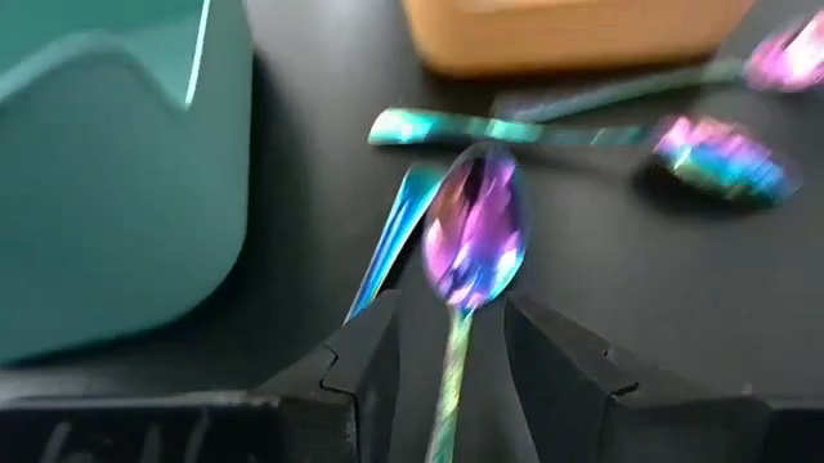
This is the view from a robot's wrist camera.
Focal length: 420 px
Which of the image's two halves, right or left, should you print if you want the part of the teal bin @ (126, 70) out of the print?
right
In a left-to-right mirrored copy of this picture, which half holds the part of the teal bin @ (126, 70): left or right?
right
